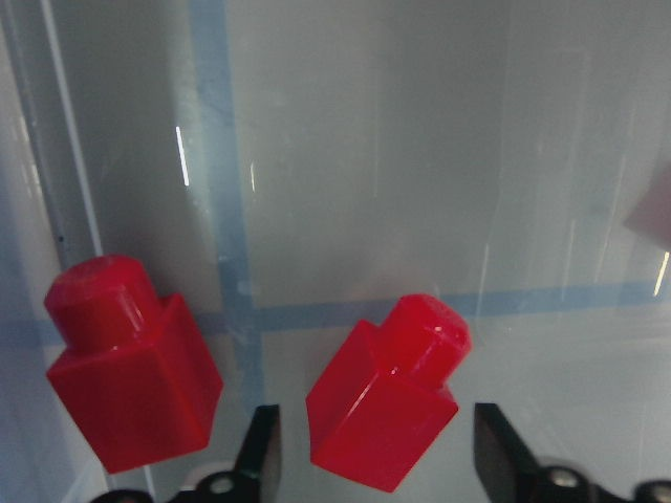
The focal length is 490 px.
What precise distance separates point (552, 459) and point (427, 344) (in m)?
0.043

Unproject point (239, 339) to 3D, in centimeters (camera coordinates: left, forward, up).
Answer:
(3.5, 17.2, -3.0)

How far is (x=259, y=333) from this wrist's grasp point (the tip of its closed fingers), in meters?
0.051

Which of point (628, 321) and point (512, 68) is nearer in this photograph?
point (512, 68)

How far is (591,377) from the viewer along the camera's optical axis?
19.6 cm

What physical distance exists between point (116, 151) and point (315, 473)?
5.60 inches

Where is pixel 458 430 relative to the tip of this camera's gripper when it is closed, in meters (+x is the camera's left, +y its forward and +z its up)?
(-0.037, 0.038, -0.015)

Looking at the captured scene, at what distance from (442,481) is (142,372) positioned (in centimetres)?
14.0

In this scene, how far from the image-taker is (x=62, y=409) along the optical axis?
170 millimetres

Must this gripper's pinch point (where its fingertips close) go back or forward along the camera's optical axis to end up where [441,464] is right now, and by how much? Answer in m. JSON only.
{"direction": "forward", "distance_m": 0.043}

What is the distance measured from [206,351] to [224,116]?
7.6 cm

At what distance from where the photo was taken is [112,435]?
0.436 ft

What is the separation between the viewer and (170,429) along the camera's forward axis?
0.135 m

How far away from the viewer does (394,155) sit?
0.511 ft

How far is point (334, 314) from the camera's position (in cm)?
17.3

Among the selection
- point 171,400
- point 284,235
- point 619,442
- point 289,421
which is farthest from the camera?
point 619,442

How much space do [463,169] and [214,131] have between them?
8.0cm

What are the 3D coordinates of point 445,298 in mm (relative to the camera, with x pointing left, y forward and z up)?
(-39, 176, -16)

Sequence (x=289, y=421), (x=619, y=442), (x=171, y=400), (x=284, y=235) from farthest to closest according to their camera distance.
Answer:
1. (x=619, y=442)
2. (x=289, y=421)
3. (x=284, y=235)
4. (x=171, y=400)

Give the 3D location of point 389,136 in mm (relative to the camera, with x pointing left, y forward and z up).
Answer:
(-16, 153, 37)

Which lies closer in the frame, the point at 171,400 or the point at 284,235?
the point at 171,400

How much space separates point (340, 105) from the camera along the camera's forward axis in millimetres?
148

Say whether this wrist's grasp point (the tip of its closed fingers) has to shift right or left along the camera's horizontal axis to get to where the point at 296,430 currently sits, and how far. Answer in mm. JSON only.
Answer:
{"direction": "left", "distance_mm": 29}

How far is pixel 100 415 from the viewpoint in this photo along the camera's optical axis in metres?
0.131

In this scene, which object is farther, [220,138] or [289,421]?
[289,421]

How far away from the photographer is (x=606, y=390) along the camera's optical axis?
0.199 metres

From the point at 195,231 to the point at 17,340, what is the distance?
67mm
